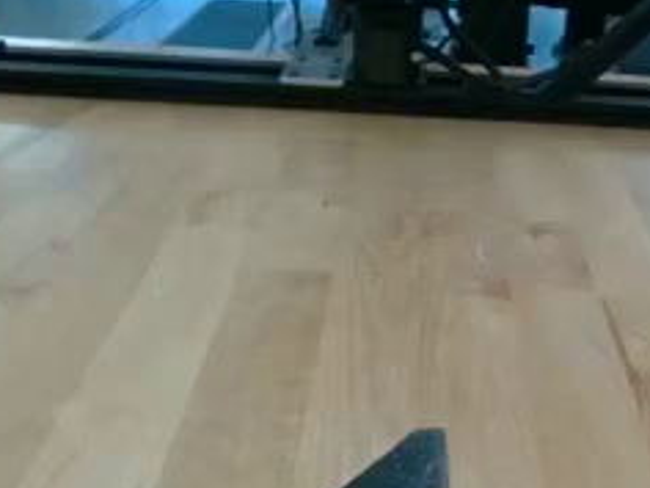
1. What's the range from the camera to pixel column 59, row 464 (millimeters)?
The camera is 338 mm from pixel column 59, row 464.
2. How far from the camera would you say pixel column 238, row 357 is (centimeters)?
Its depth is about 40 cm.
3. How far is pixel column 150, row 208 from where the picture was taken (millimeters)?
Around 554 mm.
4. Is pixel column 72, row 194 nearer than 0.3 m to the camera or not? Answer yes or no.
no
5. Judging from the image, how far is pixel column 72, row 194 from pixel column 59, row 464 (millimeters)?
About 266 mm, straight-line.
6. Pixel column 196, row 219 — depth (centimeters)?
About 54 cm from the camera.
